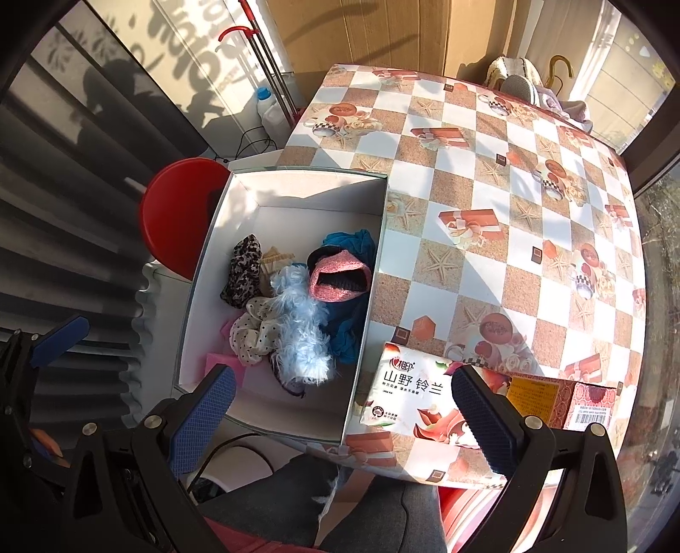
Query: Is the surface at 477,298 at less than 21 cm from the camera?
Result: No.
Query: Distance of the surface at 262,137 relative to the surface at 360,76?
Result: 76.8 cm.
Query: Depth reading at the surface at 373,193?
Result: 30.6 cm.
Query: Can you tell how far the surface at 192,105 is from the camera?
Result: 75.2 cm.
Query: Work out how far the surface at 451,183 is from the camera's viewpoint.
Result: 35.5 cm.
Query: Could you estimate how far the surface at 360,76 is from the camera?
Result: 42.4 cm.
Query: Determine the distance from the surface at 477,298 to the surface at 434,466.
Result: 23.1 cm.
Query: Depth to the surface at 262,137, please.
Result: 102.4 cm.
